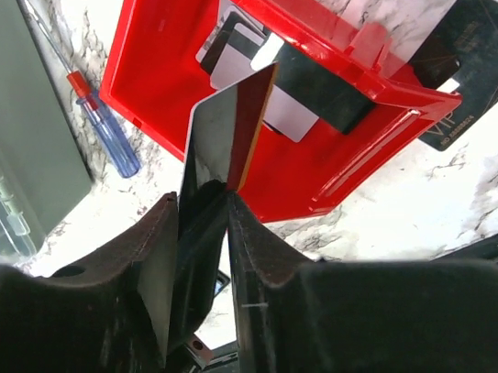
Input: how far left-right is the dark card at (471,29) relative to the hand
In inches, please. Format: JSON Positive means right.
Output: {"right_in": 5.8}
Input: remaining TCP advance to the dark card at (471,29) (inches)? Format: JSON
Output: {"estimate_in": 3.8}
